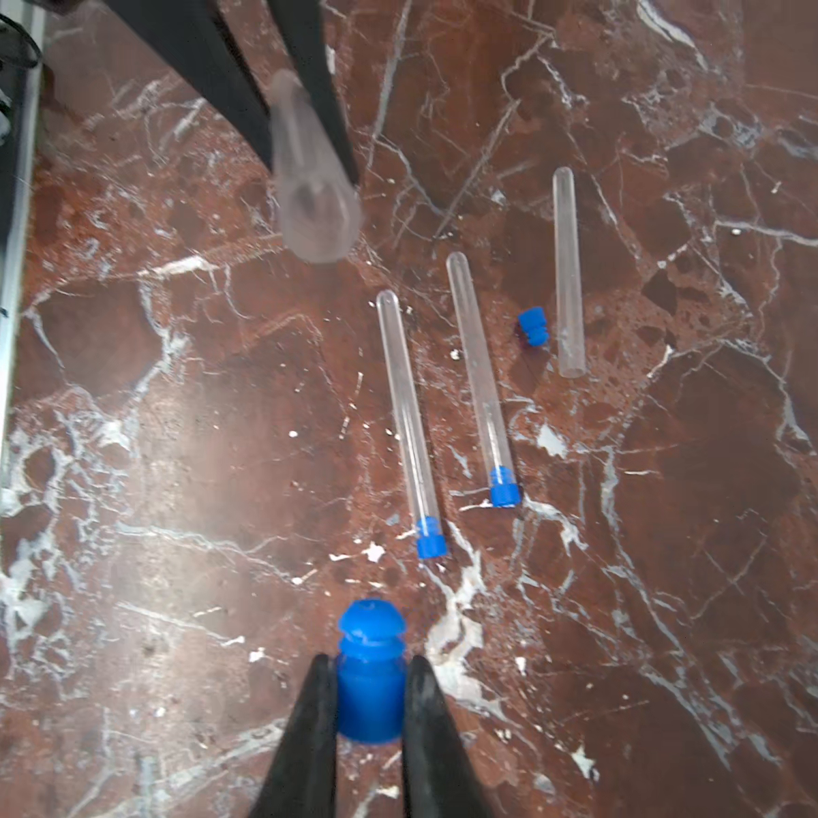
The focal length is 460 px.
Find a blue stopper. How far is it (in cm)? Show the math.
Location: (369, 669)
Endpoints: (336, 671), (405, 671)
Size in the image = 405 - 336 = 69 px
Physical size ≈ 1.3 cm
Distance from the camera = focal length * physical size / size in the image = 460 * 1.3 / 69 = 8.7 cm
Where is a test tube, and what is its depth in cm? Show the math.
Location: (418, 478)
Endpoints: (385, 291), (433, 556)
Size in the image = sqrt((433 - 385)^2 + (556 - 291)^2) = 269 px
Physical size ≈ 16.0 cm
Distance from the camera = focal length * physical size / size in the image = 460 * 16.0 / 269 = 27.4 cm
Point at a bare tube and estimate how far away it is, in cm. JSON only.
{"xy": [564, 185], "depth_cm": 32.9}
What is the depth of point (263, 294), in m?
0.32
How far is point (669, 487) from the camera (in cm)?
27.4
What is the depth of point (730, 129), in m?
0.35
